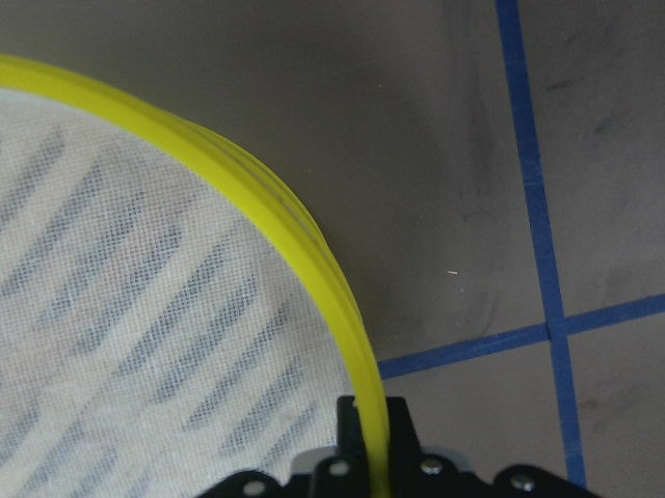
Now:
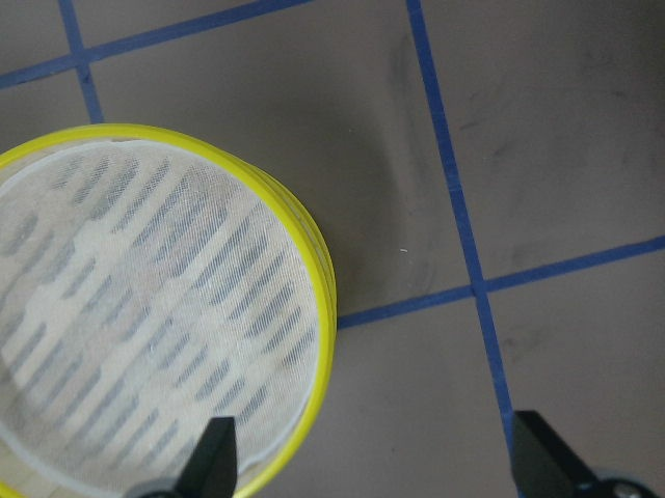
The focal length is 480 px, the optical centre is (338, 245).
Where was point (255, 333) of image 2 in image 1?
[239, 449]
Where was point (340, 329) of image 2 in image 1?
hidden
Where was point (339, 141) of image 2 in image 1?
[363, 105]
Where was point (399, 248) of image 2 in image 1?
[446, 269]
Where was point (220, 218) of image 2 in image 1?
[171, 246]
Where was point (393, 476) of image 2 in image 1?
out of view
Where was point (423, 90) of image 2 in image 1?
[496, 29]
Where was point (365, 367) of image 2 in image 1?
hidden
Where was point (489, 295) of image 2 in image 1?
[571, 338]
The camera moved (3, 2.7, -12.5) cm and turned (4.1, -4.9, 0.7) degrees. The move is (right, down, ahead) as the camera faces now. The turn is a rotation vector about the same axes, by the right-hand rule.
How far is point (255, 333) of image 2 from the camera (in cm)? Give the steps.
Match in image 1: (239, 449)
Lens distortion: small
Corrected for the turn = (239, 449) rotated by (-4.1, 4.9, -0.7) degrees = (281, 489)
Disparity in y = 489 - 333 = 156 px
Pixels from centre = 489 - 245 = 244 px
Depth = (focal length × move down - pixels from centre × move ahead) / disparity = (480 × 2.7 - 244 × (-12.5)) / 156 = (1296 - (-3050)) / 156 = 4346 / 156 = 27.9 cm
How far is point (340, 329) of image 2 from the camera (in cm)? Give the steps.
Match in image 1: hidden, so can't triangulate
Depth by eye ≈ 36.5 cm
